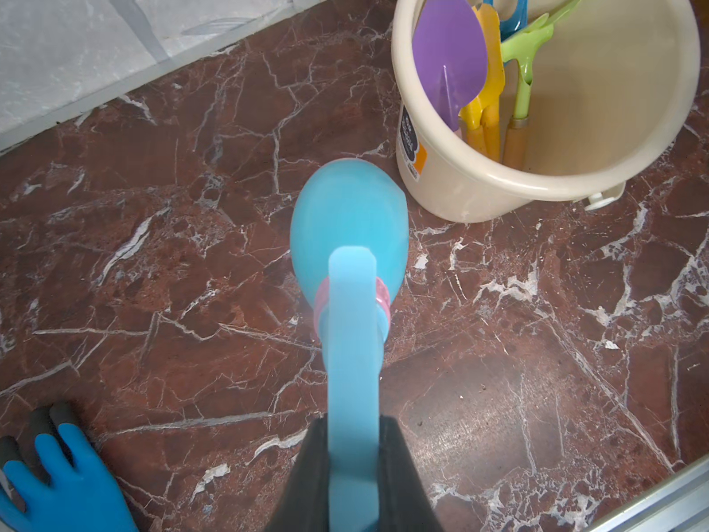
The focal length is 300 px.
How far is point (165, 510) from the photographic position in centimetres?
34.0

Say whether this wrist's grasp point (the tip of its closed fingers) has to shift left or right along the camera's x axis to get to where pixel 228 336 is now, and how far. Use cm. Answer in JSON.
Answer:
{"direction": "left", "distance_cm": 15.3}

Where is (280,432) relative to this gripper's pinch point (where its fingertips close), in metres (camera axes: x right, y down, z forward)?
(-0.087, 0.132, 0.255)

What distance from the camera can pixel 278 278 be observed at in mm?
371

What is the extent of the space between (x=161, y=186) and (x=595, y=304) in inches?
22.30

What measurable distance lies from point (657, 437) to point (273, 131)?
0.588 meters

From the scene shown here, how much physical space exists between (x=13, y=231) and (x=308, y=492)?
1.747ft

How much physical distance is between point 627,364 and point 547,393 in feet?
0.347

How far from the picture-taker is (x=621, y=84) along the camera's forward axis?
252 mm

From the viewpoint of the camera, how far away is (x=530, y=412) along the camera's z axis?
35.6cm

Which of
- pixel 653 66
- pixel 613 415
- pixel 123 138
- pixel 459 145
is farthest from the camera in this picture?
pixel 123 138

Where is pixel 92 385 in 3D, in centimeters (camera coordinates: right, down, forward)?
(-31.2, 13.4, 35.5)

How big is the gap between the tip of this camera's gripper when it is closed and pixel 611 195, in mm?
236

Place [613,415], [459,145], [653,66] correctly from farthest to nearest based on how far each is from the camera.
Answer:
[613,415] > [653,66] > [459,145]

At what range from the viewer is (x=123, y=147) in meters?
0.390

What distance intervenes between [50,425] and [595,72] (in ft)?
2.145

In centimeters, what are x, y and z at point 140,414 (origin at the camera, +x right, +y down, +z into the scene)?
(-25.3, 16.4, 35.1)

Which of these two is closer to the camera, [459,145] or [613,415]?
[459,145]

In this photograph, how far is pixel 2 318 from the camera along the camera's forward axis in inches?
14.30

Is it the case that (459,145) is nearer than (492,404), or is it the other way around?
(459,145)

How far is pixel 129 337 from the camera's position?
0.362m

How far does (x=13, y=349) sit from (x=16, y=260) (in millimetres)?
103

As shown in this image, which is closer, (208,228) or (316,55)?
(208,228)

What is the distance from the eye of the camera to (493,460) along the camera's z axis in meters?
0.349

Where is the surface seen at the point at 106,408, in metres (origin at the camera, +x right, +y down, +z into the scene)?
(-0.293, 0.157, 0.352)

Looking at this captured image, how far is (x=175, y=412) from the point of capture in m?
0.352

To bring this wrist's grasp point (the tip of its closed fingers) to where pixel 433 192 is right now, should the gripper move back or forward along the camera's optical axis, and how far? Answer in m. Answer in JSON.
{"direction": "forward", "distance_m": 0.209}
